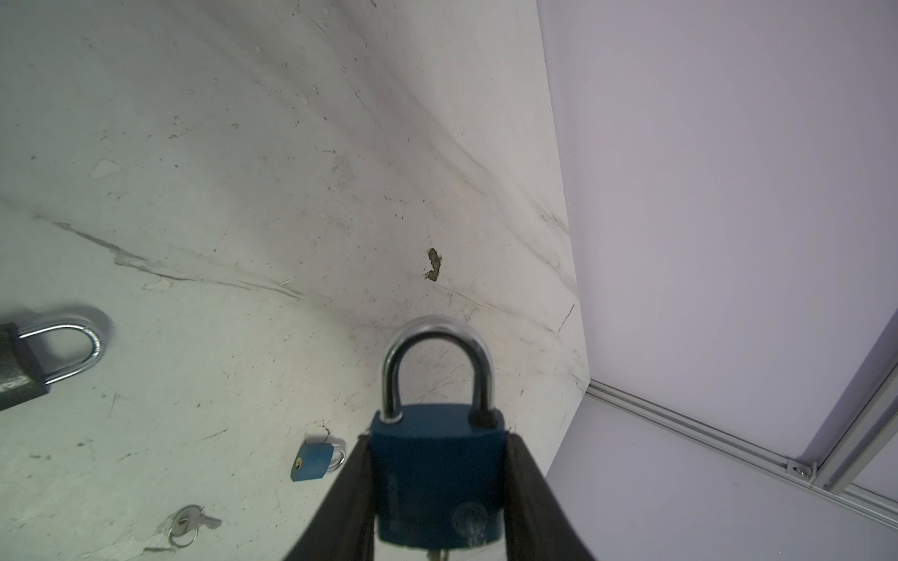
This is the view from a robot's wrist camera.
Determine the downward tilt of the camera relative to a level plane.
~41°

